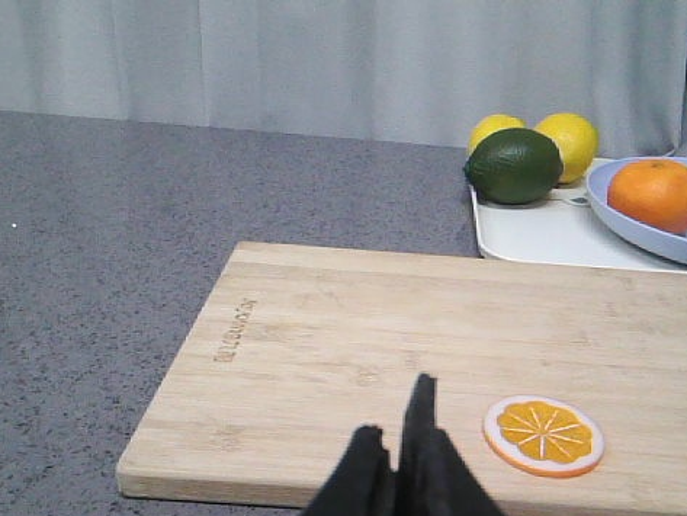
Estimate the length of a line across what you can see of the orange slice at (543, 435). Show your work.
Actual span ~ 5.7 cm
Endpoints: (485, 414), (600, 457)
Span in the image = sqrt((600 - 485)**2 + (457 - 414)**2) = 123 px
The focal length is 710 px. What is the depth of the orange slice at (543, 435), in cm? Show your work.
Depth = focal length * actual span / span in the image = 710 * 5.7 / 123 = 32.9 cm
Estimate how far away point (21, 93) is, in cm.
78.0
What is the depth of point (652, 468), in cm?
33.6
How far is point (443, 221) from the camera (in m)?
0.612
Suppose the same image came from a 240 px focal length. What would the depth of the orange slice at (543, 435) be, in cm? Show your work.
Depth = focal length * actual span / span in the image = 240 * 5.7 / 123 = 11.1 cm
